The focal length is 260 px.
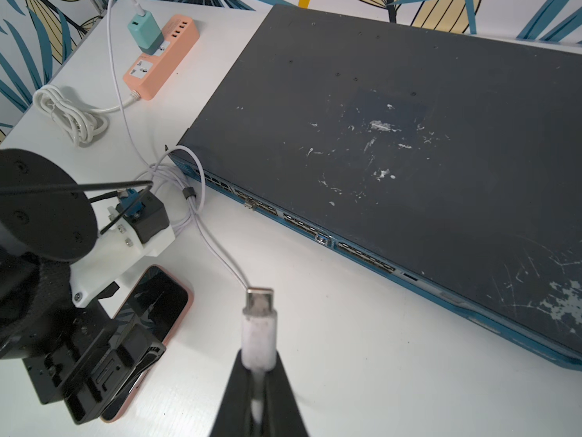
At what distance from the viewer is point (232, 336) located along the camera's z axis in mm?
288

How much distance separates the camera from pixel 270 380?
7.8 cm

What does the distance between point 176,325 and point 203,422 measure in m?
0.09

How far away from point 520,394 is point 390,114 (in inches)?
10.71

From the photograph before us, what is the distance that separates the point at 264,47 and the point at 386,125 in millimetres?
207

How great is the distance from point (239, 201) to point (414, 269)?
0.679 ft

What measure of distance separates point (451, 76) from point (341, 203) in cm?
19.5

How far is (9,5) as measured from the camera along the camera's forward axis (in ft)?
1.43

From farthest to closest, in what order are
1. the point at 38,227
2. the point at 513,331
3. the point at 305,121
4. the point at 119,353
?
the point at 305,121
the point at 513,331
the point at 119,353
the point at 38,227

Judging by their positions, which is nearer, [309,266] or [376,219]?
[376,219]

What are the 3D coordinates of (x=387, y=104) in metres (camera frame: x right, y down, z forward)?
(0.110, -0.125, 0.324)

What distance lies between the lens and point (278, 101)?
341mm

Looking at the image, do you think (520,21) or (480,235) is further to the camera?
(520,21)

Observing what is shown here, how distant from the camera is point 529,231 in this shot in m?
0.26

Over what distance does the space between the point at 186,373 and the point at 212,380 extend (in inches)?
1.21

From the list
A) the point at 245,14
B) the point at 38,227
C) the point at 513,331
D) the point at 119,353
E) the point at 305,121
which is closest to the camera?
the point at 38,227

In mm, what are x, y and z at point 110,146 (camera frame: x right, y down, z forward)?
(-301, -111, 399)

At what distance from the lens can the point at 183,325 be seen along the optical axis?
29.5cm

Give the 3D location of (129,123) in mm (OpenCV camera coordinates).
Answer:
(-276, -152, 413)

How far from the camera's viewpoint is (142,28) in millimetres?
383

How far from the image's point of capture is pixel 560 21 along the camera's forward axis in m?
0.39

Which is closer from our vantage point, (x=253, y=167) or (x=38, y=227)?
(x=38, y=227)

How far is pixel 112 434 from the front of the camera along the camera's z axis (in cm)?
26.2
